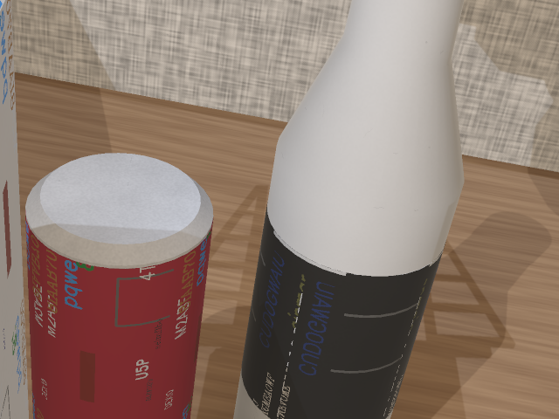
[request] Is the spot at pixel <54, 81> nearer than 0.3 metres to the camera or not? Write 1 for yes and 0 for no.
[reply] 0
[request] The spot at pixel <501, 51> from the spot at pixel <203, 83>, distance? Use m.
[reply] My estimate is 0.212 metres.
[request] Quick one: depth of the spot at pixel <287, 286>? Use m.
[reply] It's 0.277 metres away.
